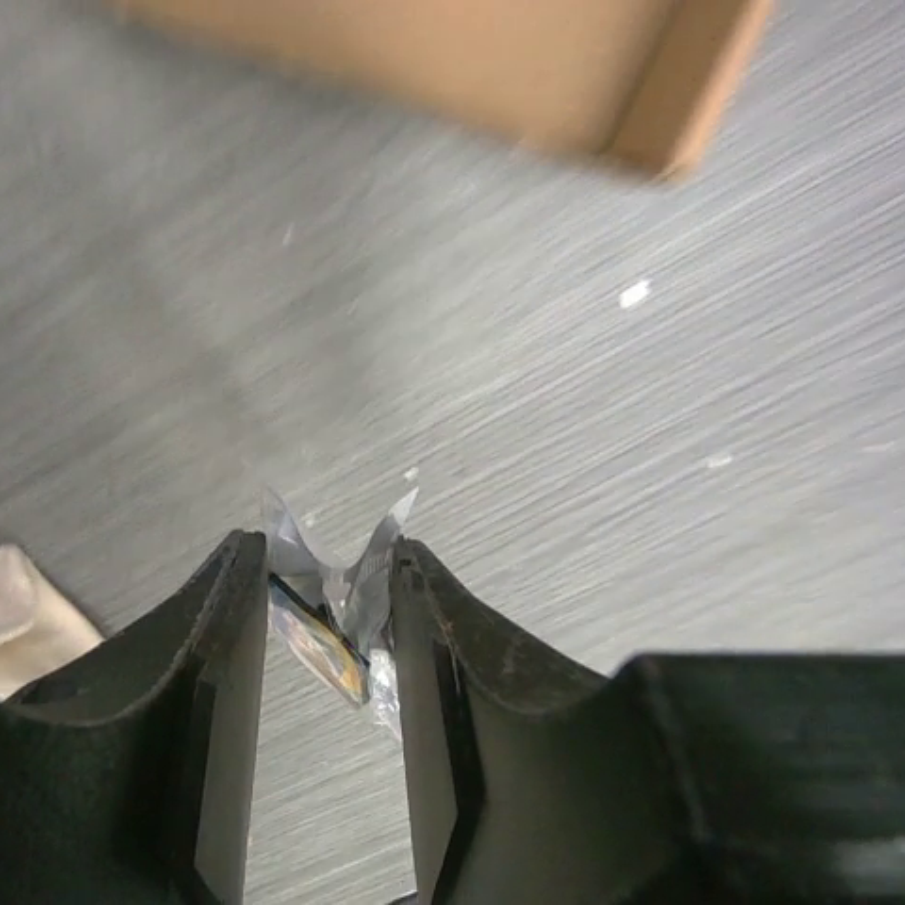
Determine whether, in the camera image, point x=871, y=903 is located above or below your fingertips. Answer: below
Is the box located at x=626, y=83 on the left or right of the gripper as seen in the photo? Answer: right
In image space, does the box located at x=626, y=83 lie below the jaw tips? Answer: no
